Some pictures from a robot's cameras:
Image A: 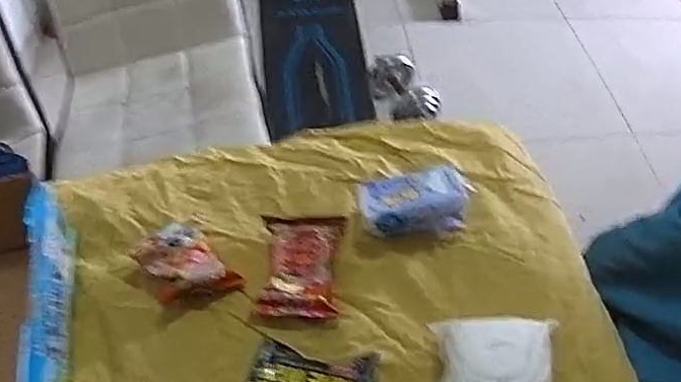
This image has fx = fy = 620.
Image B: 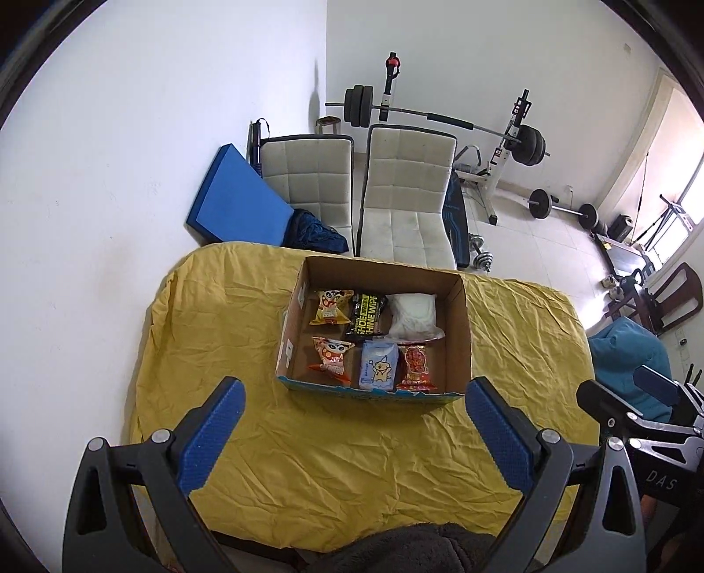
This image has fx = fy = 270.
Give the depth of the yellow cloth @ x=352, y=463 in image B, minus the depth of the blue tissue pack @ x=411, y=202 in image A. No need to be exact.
-6 inches.
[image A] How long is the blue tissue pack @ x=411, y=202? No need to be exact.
4 inches.
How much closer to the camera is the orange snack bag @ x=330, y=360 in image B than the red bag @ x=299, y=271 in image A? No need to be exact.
4 inches.
